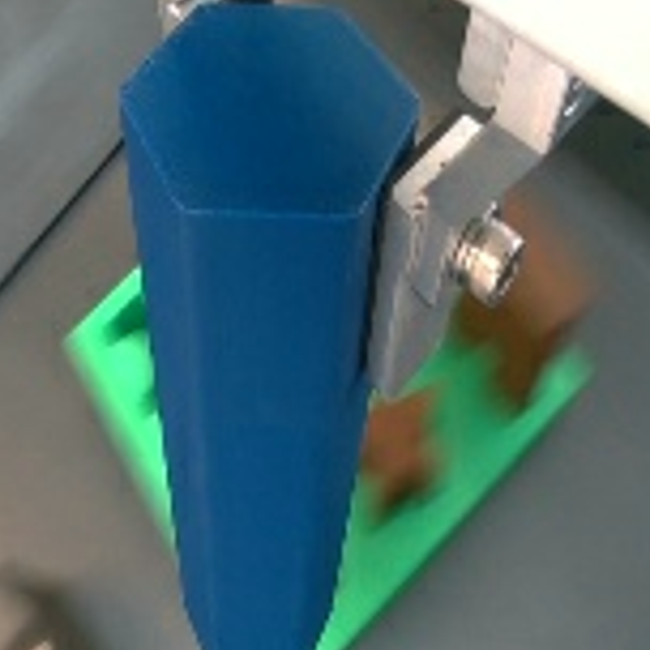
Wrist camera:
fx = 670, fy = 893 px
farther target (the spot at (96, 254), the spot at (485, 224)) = spot at (96, 254)
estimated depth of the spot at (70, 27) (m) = 0.508
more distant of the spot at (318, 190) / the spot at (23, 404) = spot at (23, 404)
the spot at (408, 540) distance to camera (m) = 0.380
